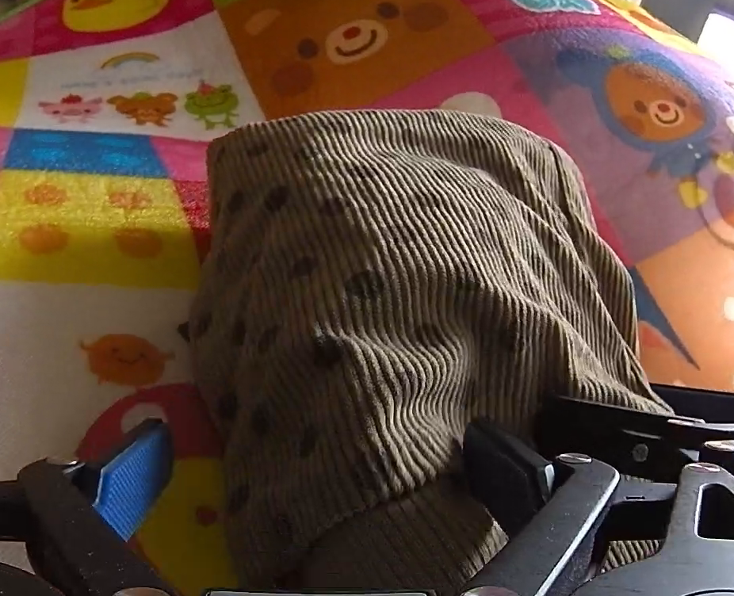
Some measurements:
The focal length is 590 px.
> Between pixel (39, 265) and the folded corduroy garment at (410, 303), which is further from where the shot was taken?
pixel (39, 265)
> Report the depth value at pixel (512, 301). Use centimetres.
approximately 18.1 cm
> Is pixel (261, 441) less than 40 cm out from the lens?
yes
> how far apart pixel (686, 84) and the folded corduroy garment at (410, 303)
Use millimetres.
approximately 405 mm
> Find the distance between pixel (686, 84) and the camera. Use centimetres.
approximately 42.6 cm
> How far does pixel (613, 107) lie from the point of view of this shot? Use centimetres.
approximately 41.2 cm
